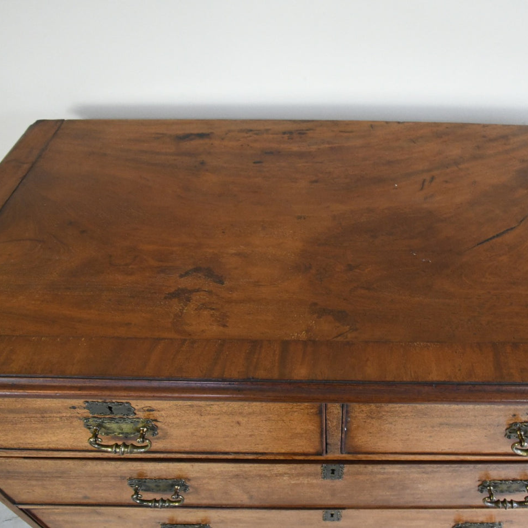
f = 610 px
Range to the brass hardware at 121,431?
Close to 0.724 metres.

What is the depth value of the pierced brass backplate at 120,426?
I'd say 0.719 metres.

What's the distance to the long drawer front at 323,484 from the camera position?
The long drawer front at 323,484 sits about 0.828 metres away.

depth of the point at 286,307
About 0.690 metres from the camera.

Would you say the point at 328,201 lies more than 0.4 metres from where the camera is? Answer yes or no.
yes

